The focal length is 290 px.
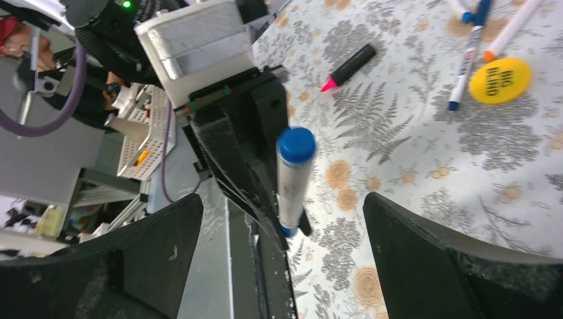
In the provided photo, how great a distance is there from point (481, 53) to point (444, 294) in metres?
0.331

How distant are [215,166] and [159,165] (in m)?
0.764

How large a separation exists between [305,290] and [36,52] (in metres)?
0.794

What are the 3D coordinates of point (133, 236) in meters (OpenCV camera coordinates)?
(-0.047, 0.023, 0.088)

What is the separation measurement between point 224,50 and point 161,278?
9.8 centimetres

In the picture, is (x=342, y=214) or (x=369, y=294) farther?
(x=342, y=214)

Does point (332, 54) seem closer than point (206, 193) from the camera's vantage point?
Yes

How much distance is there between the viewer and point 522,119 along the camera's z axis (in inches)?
10.39

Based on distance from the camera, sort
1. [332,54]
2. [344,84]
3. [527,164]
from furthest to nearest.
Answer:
[332,54], [344,84], [527,164]

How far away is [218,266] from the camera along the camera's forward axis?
0.506m

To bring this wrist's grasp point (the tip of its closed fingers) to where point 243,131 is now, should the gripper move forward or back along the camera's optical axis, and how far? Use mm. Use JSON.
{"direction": "forward", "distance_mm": 58}

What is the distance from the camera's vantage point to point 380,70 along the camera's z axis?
0.402 metres

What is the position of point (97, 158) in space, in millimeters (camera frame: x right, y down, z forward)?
(-1510, -35, 2299)

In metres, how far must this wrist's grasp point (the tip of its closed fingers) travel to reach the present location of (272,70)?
0.093

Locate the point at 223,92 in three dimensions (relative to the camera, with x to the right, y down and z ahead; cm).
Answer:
(-3.8, -4.4, 17.9)

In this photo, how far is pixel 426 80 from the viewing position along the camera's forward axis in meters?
0.347

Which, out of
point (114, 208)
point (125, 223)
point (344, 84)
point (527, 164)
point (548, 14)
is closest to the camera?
point (527, 164)

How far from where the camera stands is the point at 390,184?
0.334m

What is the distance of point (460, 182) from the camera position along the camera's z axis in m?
0.282

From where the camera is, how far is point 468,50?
313 mm

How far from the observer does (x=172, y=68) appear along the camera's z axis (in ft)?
0.410

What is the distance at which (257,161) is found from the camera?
0.228 meters

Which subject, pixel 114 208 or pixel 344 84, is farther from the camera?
pixel 114 208

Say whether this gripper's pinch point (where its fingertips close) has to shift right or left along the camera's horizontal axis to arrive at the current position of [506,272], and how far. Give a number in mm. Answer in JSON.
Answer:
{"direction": "right", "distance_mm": 42}

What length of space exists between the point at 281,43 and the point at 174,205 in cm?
57.8

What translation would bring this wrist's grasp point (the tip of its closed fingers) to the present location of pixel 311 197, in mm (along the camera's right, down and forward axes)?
(40, 32, 264)

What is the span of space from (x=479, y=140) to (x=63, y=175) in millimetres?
2501
